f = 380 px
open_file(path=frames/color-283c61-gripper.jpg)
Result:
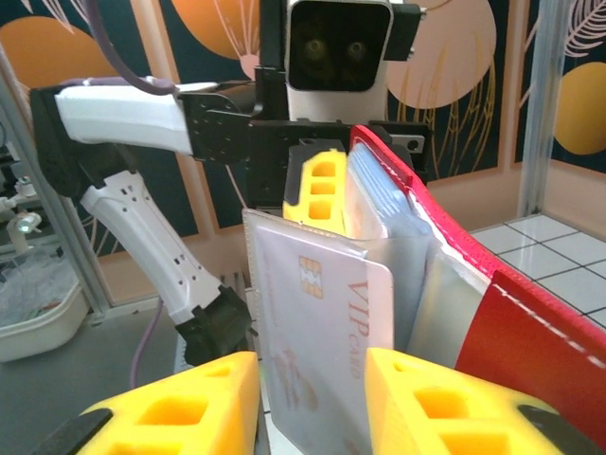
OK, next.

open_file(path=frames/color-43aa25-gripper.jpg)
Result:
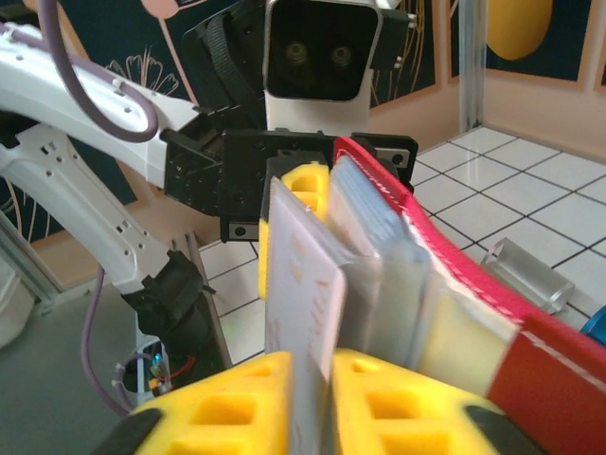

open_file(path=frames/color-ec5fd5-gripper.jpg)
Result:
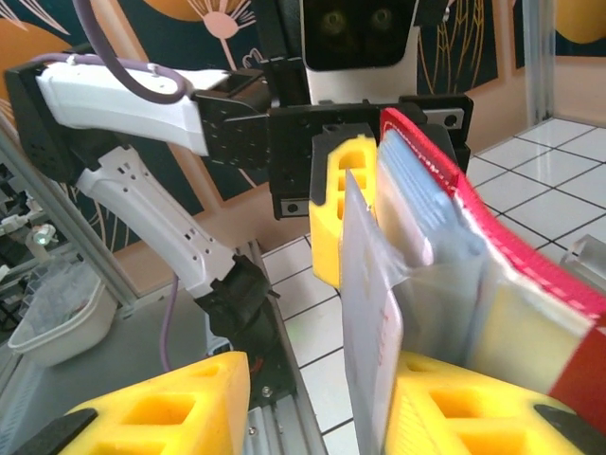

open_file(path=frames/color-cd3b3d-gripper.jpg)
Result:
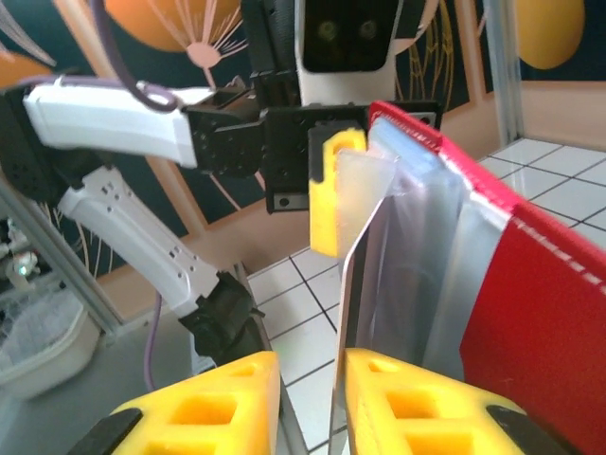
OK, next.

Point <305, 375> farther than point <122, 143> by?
It's 16.2cm farther away.
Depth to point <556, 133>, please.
That's 82.1cm.
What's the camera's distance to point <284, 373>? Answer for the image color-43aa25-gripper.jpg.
It's roughly 7.7cm from the lens.
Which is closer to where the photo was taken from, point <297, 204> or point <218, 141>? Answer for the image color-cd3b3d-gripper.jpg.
Should be point <297, 204>.
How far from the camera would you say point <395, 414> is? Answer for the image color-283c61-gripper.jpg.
The depth is 6.5cm.
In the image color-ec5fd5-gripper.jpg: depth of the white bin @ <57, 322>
About 71.0cm.
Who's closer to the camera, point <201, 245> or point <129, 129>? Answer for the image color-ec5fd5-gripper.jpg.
Point <129, 129> is closest.
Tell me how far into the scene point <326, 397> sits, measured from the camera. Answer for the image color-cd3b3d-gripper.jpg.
Approximately 46.3cm.
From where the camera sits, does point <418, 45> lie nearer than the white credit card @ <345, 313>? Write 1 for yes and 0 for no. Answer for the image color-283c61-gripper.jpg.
0
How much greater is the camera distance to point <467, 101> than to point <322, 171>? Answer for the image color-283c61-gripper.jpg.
Around 63.2cm deeper.
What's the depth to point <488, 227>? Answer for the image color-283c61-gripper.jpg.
I'd say 84.8cm.
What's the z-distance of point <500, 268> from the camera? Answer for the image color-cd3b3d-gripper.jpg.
Estimated at 7.3cm.
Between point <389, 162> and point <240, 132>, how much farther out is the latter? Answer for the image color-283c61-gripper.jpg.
Something like 16.3cm.
